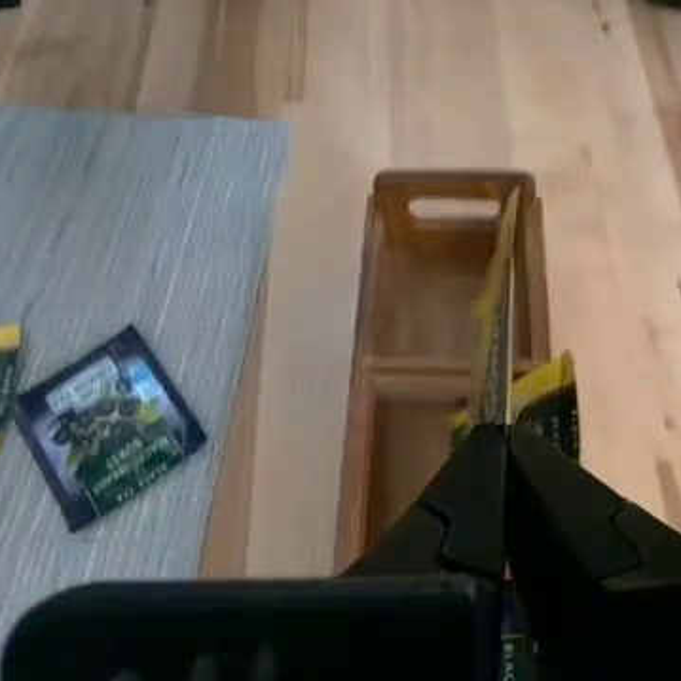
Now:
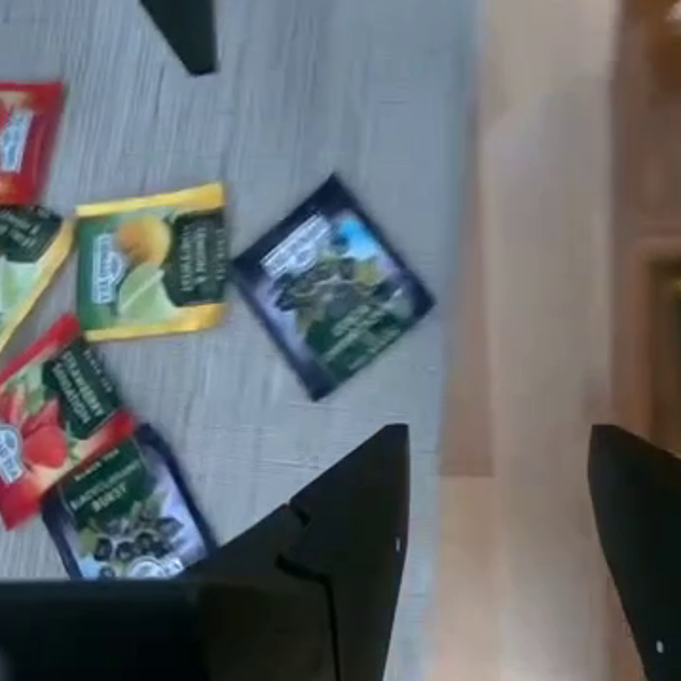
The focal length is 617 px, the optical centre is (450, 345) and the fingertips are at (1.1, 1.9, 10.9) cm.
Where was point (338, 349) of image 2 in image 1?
[107, 481]
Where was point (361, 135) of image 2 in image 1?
[162, 296]
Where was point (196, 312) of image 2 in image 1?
out of view
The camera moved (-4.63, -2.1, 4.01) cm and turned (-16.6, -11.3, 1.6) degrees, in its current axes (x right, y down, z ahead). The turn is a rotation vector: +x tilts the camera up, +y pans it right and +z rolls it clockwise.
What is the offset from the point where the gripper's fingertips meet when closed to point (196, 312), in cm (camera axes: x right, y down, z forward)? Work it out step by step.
Match in image 1: out of view, so can't triangulate
Estimated depth ≈ 26.7 cm
Right of the camera = (x - centre x) * depth / focal length = (196 - 450) * 26.7 / 617 = -11.0 cm
Down from the camera = (y - centre y) * depth / focal length = (312 - 345) * 26.7 / 617 = -1.4 cm
From the fingertips = (right, down, depth) - fingertips = (-11.0, -1.4, 26.7) - (1.1, 1.9, 10.9) = (-12.1, -3.3, 15.8) cm
If I closed now, would that point be between the fingertips? no
